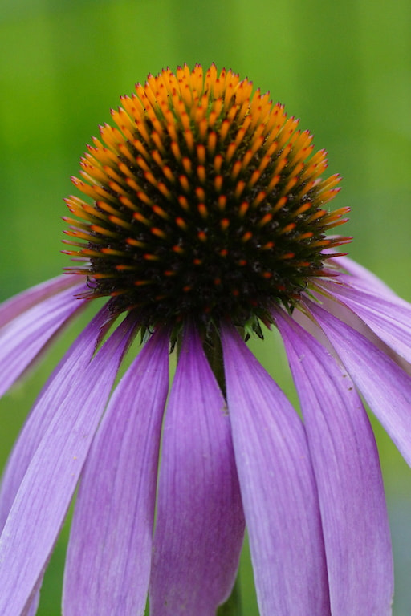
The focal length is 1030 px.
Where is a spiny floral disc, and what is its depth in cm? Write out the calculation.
Position in the image: (202, 202)
Edge pixels: (70, 207), (347, 209)
Apparent size = √((347 − 70)² + (209 − 207)²) = 277 px
Actual size ≈ 3.6 cm
Depth = focal length × actual size / apparent size = 1030 × 3.6 / 277 = 13.4 cm
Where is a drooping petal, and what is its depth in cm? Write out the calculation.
Position in the image: (343, 479)
Edge pixels: (282, 313), (374, 613)
Apparent size = √((374 − 282)² + (613 − 313)²) = 314 px
Actual size ≈ 3.5 cm
Depth = focal length × actual size / apparent size = 1030 × 3.5 / 314 = 11.5 cm
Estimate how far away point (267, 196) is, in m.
0.134
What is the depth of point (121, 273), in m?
0.132
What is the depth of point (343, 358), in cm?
12.6
